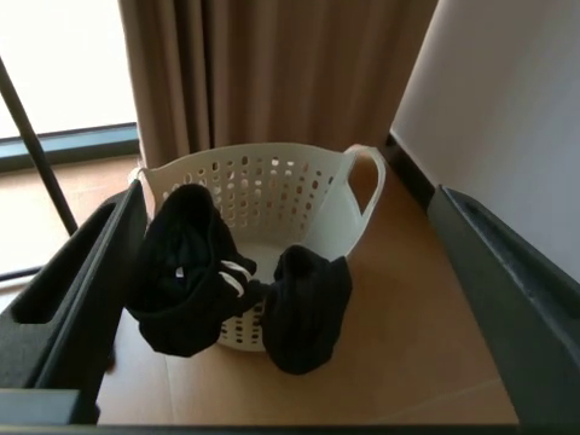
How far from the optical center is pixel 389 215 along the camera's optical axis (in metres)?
1.35

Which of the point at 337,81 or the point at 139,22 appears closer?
the point at 139,22

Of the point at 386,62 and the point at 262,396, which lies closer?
the point at 262,396

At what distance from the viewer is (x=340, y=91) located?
4.170 feet

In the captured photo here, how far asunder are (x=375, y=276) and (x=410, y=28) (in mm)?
724

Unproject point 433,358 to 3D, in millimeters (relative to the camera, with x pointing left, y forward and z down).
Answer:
(-354, 1004, 350)

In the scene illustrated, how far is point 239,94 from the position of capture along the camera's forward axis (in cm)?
109.3

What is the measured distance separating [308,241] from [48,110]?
993 millimetres

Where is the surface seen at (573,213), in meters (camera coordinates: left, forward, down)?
(-0.630, 0.922, -0.009)

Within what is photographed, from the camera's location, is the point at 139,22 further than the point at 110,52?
No

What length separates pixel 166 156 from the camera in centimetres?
118.6

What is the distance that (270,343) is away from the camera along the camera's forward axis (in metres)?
0.69

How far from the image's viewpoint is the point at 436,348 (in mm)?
1025

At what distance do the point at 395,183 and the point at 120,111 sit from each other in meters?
1.03

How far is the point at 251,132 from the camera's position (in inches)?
46.89

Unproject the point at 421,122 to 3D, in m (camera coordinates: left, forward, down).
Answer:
(-0.433, 1.346, -0.316)

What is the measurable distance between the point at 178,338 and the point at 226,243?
6.62 inches

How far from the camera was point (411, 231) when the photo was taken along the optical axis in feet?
4.29

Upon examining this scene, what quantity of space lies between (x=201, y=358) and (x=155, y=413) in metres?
0.15

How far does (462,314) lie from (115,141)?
1210 mm

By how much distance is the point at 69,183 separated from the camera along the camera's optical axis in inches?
48.40
